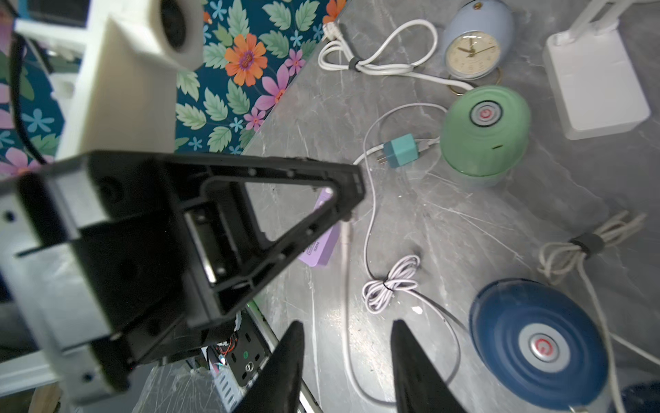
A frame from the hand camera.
<question>Please tell me the depth of the teal adapter as seen from the camera. Report lengths in centimetres.</question>
<answer>34.2</answer>
<question>Could you tell me how far to the left or right the teal adapter is from the fingers in centimetres? Use signs: + is right.</question>
<answer>8.6</answer>
